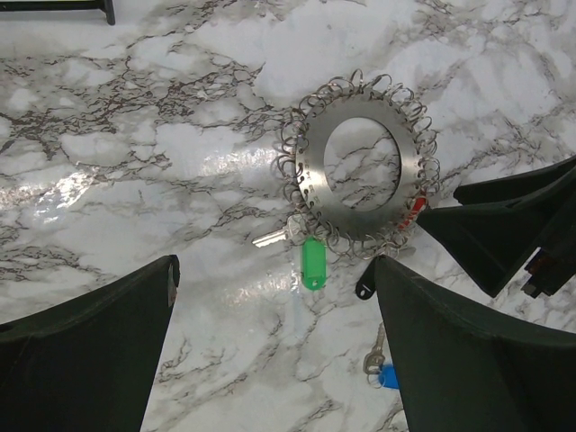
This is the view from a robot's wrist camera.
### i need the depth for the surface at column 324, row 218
30.9 centimetres

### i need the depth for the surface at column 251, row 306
28.9 centimetres

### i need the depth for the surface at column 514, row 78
41.1 centimetres

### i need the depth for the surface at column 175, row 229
26.0 centimetres

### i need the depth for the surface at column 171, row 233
25.9 centimetres

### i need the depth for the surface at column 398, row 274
12.2 centimetres

